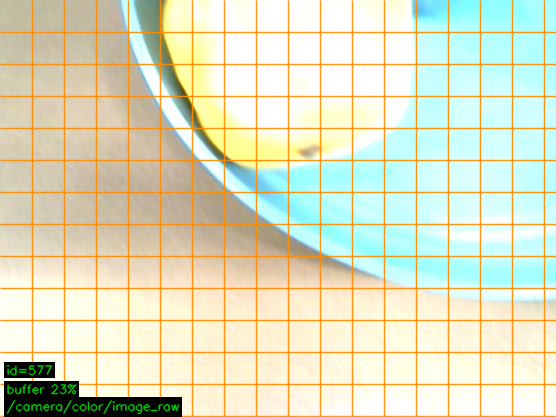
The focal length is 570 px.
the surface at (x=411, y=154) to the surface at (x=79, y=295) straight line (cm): 10
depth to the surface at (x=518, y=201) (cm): 15
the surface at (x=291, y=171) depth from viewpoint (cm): 15
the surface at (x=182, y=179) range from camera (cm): 16
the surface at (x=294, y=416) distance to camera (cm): 15
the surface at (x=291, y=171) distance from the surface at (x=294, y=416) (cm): 6
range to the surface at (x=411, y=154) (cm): 16
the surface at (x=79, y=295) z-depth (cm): 16
